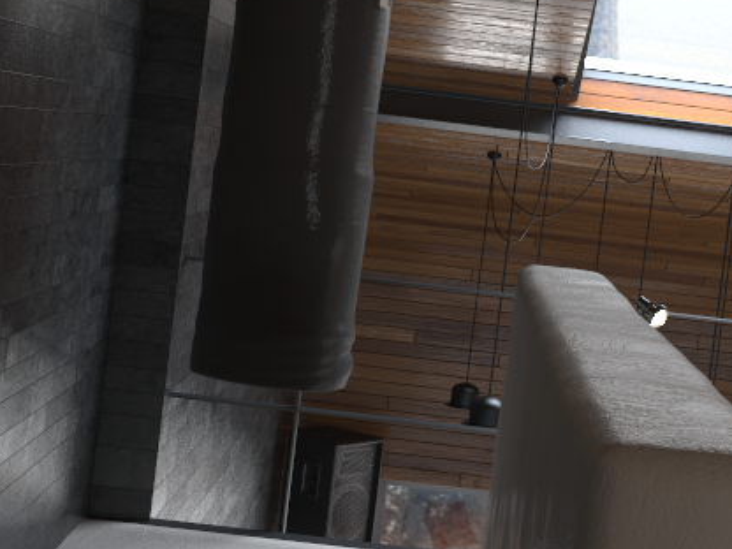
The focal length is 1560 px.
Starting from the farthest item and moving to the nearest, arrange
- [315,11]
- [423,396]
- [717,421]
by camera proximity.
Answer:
[423,396]
[315,11]
[717,421]

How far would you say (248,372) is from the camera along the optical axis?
428cm

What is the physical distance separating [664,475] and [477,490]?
9.04m

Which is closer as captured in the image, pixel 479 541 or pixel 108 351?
pixel 108 351

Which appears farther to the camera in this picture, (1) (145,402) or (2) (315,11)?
(1) (145,402)

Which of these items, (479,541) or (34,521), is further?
(479,541)

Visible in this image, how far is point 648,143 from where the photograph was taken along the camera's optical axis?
765 centimetres

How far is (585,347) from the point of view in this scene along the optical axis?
7.84 feet

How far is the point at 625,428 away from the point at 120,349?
3885mm

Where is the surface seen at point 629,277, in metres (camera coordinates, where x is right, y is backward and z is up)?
(1.67, -9.80, -0.02)

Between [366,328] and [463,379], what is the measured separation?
70 centimetres

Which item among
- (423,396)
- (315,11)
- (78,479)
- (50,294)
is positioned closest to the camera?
(315,11)

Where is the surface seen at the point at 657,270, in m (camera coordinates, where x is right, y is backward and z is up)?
(1.83, -9.72, 0.02)

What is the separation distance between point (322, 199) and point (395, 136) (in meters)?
4.17

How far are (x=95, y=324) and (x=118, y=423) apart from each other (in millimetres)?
427

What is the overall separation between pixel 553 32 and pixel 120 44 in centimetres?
253

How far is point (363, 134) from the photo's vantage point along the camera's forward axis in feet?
14.2

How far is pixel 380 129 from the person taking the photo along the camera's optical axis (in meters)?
8.32

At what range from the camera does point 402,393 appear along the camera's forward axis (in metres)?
10.1

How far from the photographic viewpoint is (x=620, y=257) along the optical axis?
31.7 ft

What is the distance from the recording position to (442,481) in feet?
33.1

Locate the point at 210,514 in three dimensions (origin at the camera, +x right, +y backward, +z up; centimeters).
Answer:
(-66, -692, -103)

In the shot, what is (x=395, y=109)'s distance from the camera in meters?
7.73
